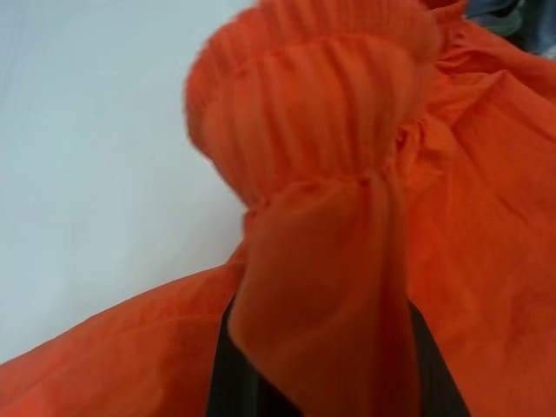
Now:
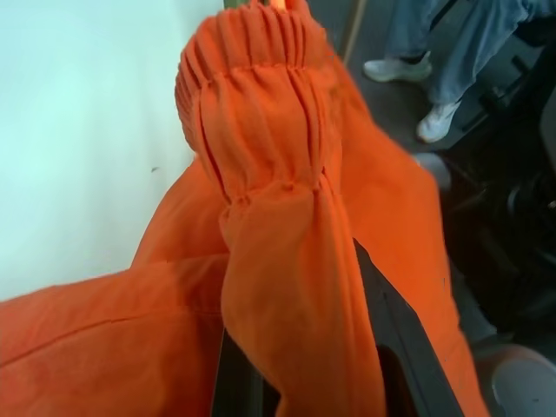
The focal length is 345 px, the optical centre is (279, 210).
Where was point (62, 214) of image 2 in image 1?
[174, 268]
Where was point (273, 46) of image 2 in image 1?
moved
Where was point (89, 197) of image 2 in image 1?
[196, 246]
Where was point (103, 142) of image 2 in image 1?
[200, 180]
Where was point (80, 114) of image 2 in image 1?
[172, 154]
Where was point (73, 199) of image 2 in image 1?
[181, 250]
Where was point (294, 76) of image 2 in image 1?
moved
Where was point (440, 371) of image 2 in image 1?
on the gripper
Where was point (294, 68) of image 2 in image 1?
moved
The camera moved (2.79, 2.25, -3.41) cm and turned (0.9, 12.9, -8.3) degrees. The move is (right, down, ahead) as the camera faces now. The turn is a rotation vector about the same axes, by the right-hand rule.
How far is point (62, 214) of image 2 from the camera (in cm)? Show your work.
In image 1: (174, 268)
Lens distortion: small
Corrected for the turn = (174, 268) rotated by (-0.9, -12.9, 8.3) degrees = (72, 256)
Parallax in y = 256 - 214 = 42 px
Pixels from centre = 256 - 210 = 46 px
Depth = (focal length * move down - pixels from centre * move ahead) / parallax = (345 * 2.25 - 46 * (-3.41)) / 42 = (776.25 - (-156.86)) / 42 = 933.11 / 42 = 22.2 cm
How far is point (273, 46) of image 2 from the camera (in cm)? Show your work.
In image 1: it moved, so can't triangulate
Depth: about 7.3 cm
